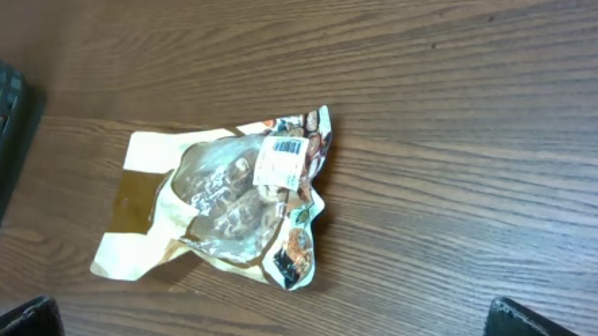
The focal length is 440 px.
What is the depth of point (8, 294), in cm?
55.9
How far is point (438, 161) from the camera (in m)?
0.326
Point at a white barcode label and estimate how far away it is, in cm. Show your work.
Pixel: (284, 162)
Edges: (256, 158), (305, 165)
Span in pixels = √((305 - 256)² + (165 - 158)²) = 49 px
Physical span ≈ 4.3 cm
Depth = focal length × physical span / span in pixels = 440 × 4.3 / 49 = 38.6 cm
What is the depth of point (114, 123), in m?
0.553
